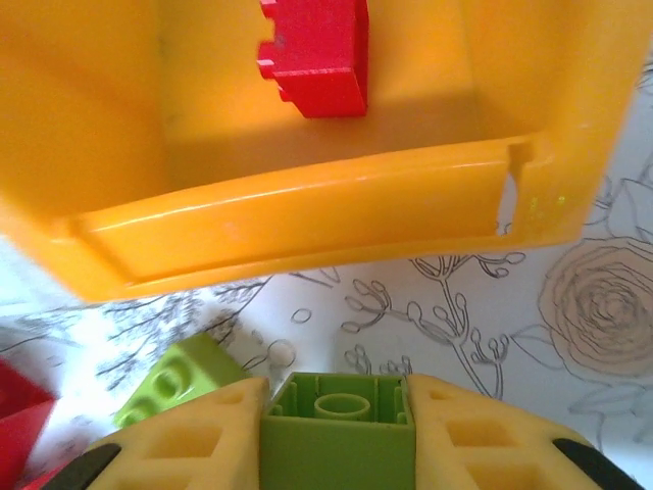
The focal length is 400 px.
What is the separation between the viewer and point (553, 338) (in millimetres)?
111

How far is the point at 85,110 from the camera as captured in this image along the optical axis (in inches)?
3.93

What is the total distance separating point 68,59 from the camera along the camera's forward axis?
0.097 metres

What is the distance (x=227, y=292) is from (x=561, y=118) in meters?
0.104

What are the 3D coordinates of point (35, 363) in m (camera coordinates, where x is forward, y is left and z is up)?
(0.145, 0.108, -0.044)

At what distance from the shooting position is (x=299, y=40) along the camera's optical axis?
9.2 centimetres

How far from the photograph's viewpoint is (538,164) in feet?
0.230

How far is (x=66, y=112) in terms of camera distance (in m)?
0.094

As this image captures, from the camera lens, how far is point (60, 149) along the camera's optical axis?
0.090 metres

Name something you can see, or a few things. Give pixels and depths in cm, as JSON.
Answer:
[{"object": "small red brick", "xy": [317, 52], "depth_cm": 9.2}, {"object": "orange rectangular plastic bin", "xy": [307, 218], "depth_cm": 8.3}, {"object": "light green plastic building brick", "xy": [339, 453], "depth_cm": 7.5}]

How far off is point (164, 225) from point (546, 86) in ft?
0.255

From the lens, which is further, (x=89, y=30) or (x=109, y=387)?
(x=109, y=387)

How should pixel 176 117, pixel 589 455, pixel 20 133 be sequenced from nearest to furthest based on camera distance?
1. pixel 589 455
2. pixel 20 133
3. pixel 176 117

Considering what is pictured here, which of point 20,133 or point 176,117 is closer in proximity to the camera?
point 20,133

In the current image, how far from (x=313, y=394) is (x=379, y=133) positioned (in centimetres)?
7.6

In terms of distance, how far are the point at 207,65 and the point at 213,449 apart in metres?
0.115

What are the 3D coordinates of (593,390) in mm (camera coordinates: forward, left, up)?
(109, -73, -40)

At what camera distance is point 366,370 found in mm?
121
